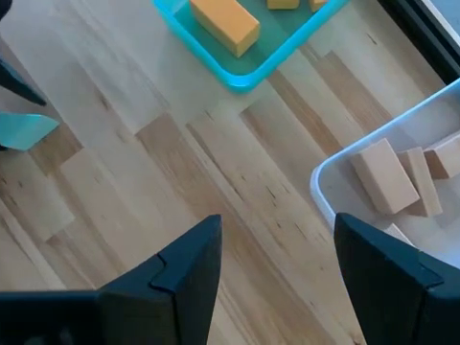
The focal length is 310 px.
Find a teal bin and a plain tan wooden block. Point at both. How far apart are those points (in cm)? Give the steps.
Teal bin: pixel (283, 23), depth ≈ 30.6 cm
Plain tan wooden block: pixel (383, 177), depth ≈ 26.7 cm
Gap in the image plane ≈ 17.4 cm
Depth gap = 30.6 - 26.7 = 3.9 cm
Straight-line distance = √(gap in the image plane² + depth gap²) = √(17.4² + 3.9²) = 17.8 cm
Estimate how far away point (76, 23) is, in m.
0.300
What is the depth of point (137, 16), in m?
0.303
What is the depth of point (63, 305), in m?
0.035
